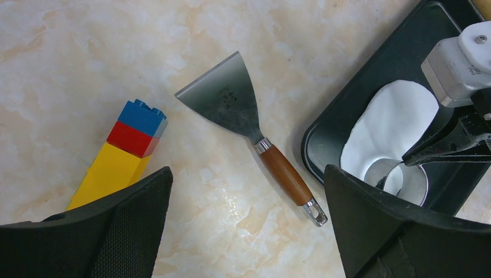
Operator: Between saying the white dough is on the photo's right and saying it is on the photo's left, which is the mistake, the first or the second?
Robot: the second
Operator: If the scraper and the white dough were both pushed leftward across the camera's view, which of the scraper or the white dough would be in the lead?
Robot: the scraper
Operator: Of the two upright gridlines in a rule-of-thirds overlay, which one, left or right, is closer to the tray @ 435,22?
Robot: right
